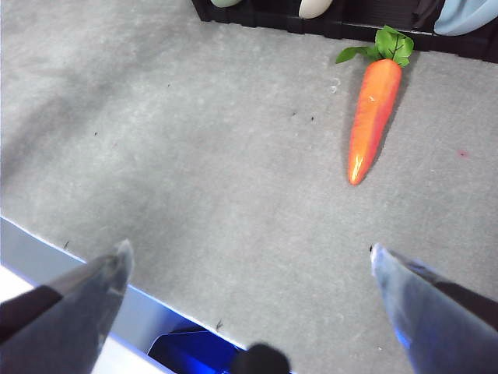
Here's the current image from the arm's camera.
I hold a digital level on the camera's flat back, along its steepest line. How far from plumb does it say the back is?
60°
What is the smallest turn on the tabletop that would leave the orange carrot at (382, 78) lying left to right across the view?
66°
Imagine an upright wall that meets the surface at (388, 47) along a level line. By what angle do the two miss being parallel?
62°
